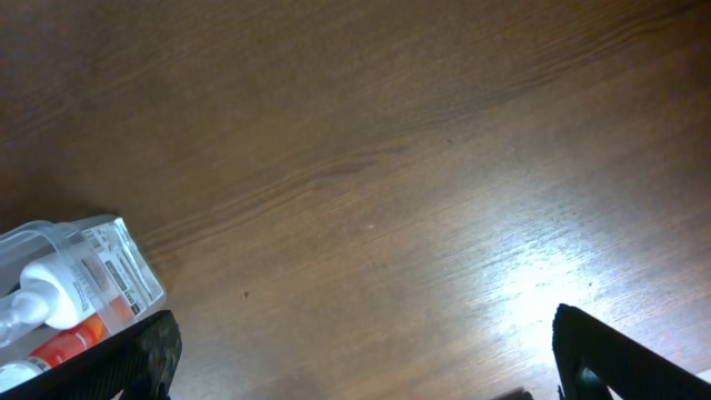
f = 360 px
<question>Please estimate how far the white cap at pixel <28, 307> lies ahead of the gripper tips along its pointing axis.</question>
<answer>around 13.8 centimetres</answer>
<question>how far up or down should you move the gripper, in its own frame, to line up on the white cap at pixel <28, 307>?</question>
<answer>down: 11.6 centimetres</answer>
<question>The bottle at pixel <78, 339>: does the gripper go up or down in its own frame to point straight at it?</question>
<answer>down</answer>
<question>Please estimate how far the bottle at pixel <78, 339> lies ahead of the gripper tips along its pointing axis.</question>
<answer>around 15.2 centimetres</answer>
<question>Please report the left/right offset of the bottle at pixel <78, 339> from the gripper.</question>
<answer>left: 23.3 centimetres</answer>
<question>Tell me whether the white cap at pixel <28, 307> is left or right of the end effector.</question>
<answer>left</answer>
